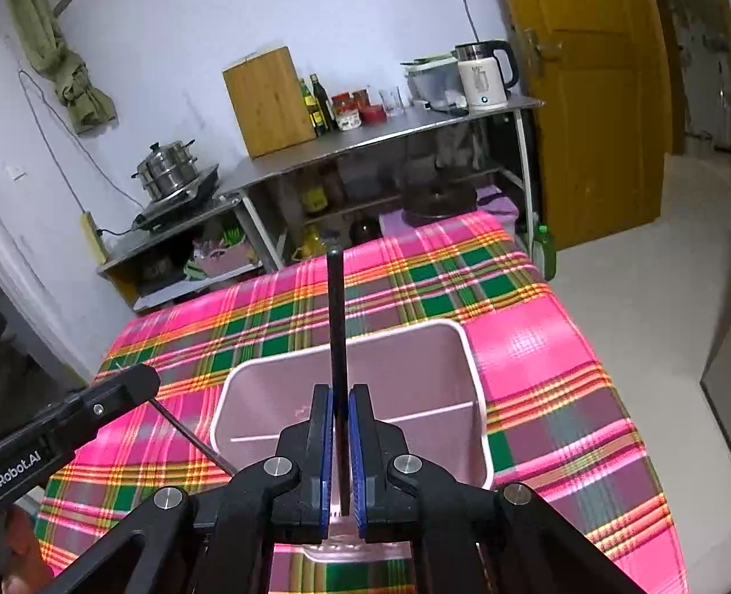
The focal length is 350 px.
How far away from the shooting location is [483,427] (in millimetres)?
159

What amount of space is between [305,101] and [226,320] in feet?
3.811

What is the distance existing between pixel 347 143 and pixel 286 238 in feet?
1.791

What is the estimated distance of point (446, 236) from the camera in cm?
53.6

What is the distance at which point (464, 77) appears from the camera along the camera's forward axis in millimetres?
995

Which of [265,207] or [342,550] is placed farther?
[265,207]

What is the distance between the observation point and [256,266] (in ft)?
4.278

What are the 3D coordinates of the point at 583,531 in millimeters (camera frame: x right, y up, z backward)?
(164, -167, -178)

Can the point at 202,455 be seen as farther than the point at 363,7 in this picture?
No

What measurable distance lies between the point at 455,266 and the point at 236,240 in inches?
39.73

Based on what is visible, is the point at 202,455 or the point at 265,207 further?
the point at 265,207

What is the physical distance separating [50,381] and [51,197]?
1.772 m

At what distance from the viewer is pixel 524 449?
0.817 feet

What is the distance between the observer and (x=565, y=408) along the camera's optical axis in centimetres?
26.1

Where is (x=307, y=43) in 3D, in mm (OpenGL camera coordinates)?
(-221, 1085, -1210)

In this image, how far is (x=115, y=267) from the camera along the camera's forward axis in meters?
1.271

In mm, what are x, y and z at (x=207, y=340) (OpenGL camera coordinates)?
(-241, -66, -500)

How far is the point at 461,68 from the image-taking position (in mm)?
973

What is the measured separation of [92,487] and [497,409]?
509 millimetres

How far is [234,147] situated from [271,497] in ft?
5.505

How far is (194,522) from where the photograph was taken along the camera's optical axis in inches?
2.33

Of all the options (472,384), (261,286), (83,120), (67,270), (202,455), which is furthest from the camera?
(83,120)

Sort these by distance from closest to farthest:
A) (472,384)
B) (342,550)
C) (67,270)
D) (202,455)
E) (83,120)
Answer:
(472,384) → (342,550) → (202,455) → (67,270) → (83,120)
